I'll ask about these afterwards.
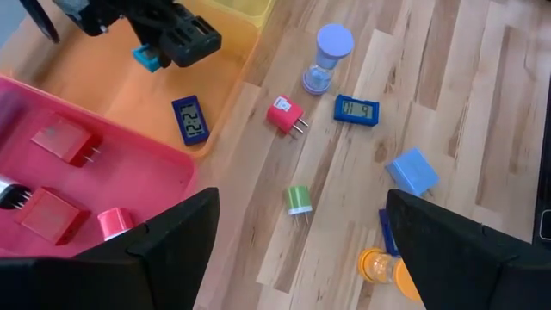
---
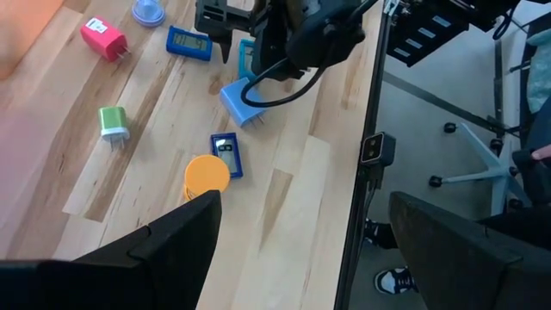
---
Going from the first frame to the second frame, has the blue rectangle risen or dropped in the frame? Risen.
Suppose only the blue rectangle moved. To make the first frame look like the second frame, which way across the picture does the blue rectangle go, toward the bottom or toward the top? Toward the top.
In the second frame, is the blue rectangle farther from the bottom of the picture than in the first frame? Yes.
